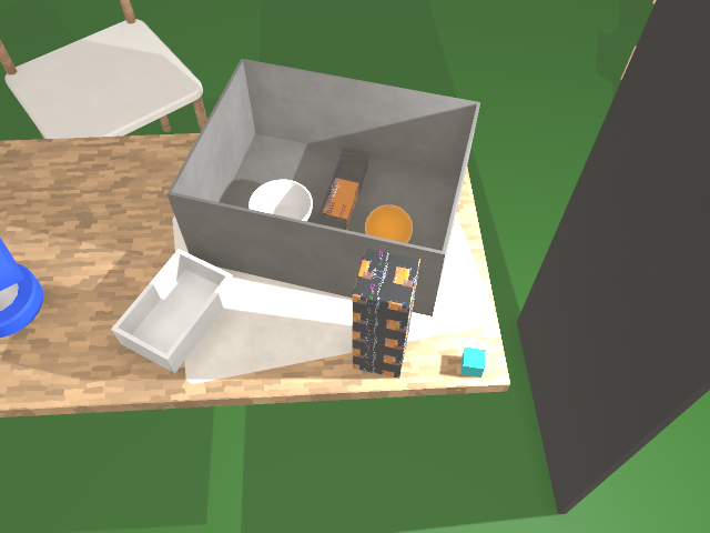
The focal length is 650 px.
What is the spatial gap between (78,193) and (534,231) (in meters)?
1.465

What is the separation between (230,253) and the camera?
1.017 meters

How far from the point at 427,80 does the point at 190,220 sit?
1.785m

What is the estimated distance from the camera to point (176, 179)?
94.2 cm

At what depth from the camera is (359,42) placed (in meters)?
2.667

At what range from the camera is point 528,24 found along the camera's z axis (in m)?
2.731

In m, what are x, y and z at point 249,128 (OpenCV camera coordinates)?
(-0.191, -0.249, 1.181)

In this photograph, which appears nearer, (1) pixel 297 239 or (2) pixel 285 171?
(1) pixel 297 239

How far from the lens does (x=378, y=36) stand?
2.691 metres

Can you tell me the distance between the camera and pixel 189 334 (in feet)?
3.115

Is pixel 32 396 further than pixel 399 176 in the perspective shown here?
No

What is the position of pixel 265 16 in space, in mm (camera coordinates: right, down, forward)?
(-377, -1056, 2762)

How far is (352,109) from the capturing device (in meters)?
1.107

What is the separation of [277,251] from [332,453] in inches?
36.56

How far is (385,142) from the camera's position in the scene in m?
1.152

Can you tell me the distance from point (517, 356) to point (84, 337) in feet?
4.175
